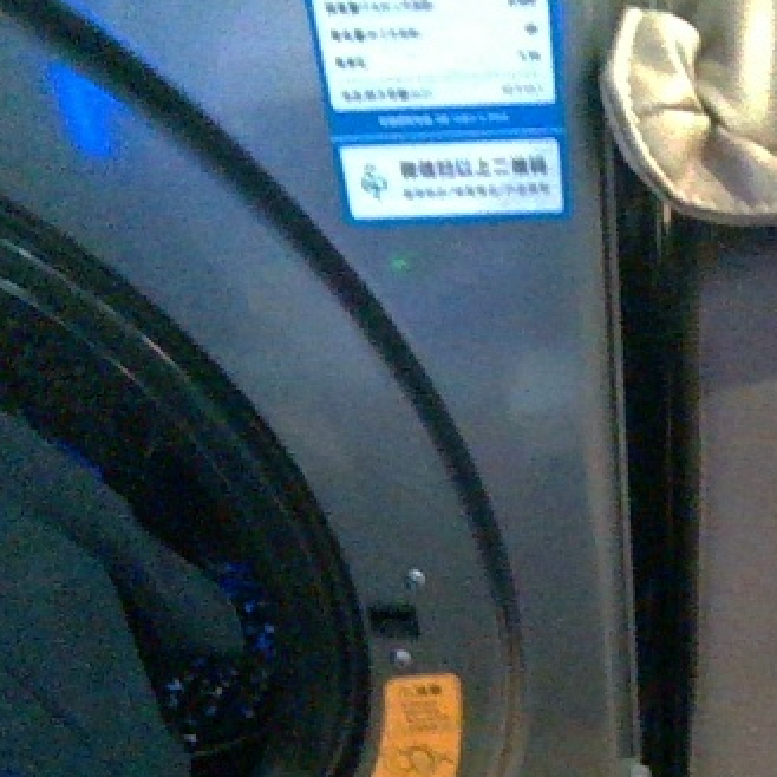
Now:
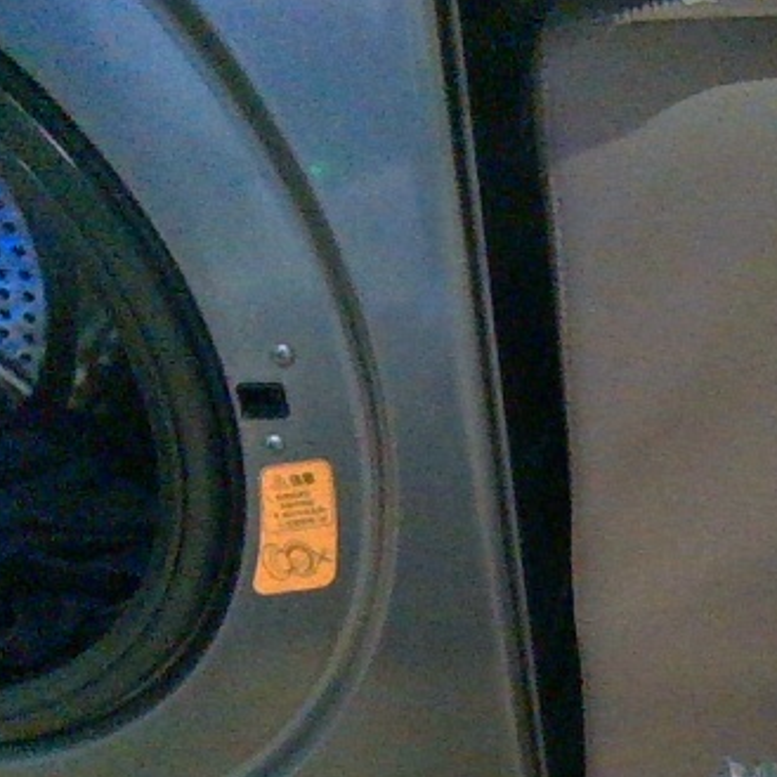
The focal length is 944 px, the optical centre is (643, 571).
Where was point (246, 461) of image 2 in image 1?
[372, 673]
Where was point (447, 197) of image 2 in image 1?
[600, 441]
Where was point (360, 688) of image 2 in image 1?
out of view
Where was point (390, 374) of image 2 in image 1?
[528, 600]
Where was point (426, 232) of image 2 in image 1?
[575, 474]
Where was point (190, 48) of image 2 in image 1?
[341, 304]
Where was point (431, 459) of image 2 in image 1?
[563, 676]
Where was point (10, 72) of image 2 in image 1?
[154, 321]
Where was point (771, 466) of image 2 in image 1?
out of view
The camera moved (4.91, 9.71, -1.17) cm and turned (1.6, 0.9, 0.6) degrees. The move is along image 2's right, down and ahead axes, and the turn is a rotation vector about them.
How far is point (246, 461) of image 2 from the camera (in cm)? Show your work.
Match in image 1: (372, 673)
Lens distortion: small
Corrected for the turn = (372, 673) rotated by (-1.6, -0.9, -0.6) degrees = (356, 703)
Parallax in y = 703 - 461 = 242 px
Pixels from centre = 703 - 571 = 132 px
Depth = (focal length × move down - pixels from centre × move ahead) / parallax = (944 × 9.71 - 132 × (-1.17)) / 242 = (9166.24 - (-154.44)) / 242 = 9320.68 / 242 = 38.5 cm
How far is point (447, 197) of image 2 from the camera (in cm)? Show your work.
Match in image 1: (600, 441)
Lens distortion: small
Corrected for the turn = (600, 441) rotated by (-1.6, -0.9, -0.6) degrees = (584, 468)
Parallax in y = 468 - 197 = 271 px
Pixels from centre = 468 - 571 = -103 px
Depth = (focal length × move down - pixels from centre × move ahead) / parallax = (944 × 9.71 - (-103) × (-1.17)) / 271 = (9166.24 - 120.51) / 271 = 9045.73 / 271 = 33.4 cm
